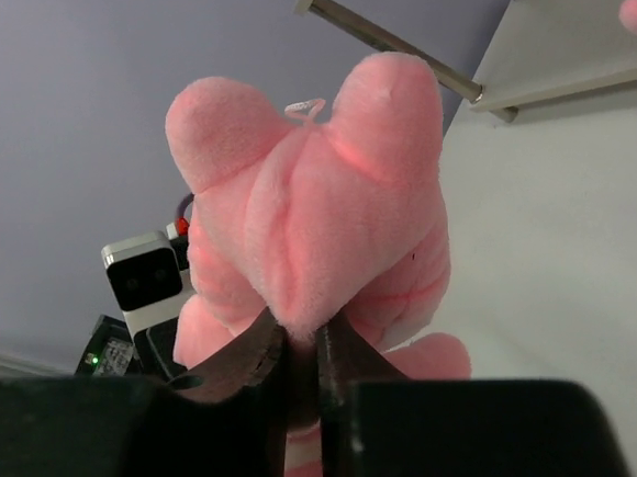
> Quick one: depth of the spot at (48, 60)?
(a) 69 cm (b) 7 cm (c) 33 cm (d) 15 cm
(a) 69 cm
> Give the depth of the spot at (98, 18) relative to the camera.
(a) 23 cm (b) 39 cm (c) 119 cm (d) 68 cm
(d) 68 cm
> How far off is the spot at (488, 27) from whoever took this picture?
(a) 42 cm (b) 79 cm (c) 22 cm
(b) 79 cm
> What's the camera's distance to the spot at (604, 302)?
(a) 39 cm (b) 20 cm
(a) 39 cm
> Estimate the true distance between the spot at (120, 227) and the spot at (48, 60).
(a) 19 cm (b) 29 cm
(b) 29 cm
> distance from camera to the spot at (91, 44)?
(a) 69 cm (b) 127 cm (c) 38 cm (d) 234 cm
(a) 69 cm
